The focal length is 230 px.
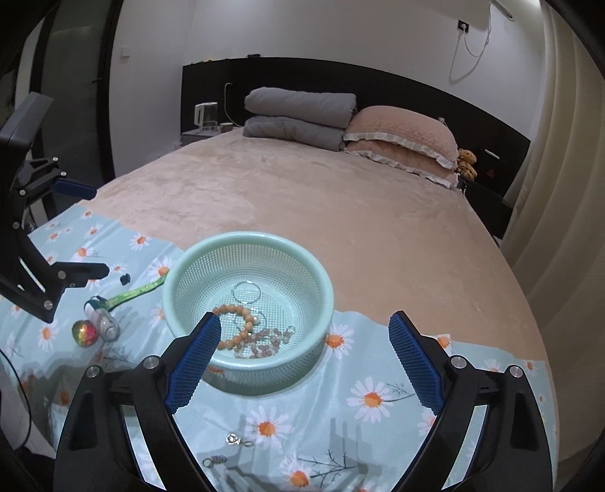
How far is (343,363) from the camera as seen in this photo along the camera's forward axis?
0.890 feet

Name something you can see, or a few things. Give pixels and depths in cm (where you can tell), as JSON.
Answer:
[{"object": "daisy-print cloth", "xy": [359, 416], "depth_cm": 21.8}, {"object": "thin silver ring", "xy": [247, 292]}, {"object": "small black clip", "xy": [125, 279], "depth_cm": 31.3}, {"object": "orange bead bracelet", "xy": [238, 326]}, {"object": "pink bead bracelet", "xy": [265, 343]}, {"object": "white-and-teal cylinder", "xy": [100, 318]}]

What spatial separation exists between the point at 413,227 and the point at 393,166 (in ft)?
2.286

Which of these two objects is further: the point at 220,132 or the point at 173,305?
the point at 220,132

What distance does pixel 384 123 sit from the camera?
3.531 ft

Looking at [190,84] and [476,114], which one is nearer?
[476,114]

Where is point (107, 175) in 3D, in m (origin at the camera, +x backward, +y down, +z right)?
(-1.292, -0.601, -1.537)

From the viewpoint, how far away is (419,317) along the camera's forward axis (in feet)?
1.149

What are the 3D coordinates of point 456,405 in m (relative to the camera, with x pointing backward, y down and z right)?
(-0.046, 0.045, 0.045)

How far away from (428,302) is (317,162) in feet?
2.467

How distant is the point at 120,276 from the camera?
1.054 feet

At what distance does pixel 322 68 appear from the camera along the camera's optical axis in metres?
1.245

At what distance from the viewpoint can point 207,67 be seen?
4.737 feet

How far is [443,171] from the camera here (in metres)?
1.031

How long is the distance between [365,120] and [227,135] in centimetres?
79.9

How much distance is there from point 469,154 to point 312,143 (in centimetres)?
108.9

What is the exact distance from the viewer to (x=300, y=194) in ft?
2.124

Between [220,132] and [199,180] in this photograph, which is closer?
[199,180]
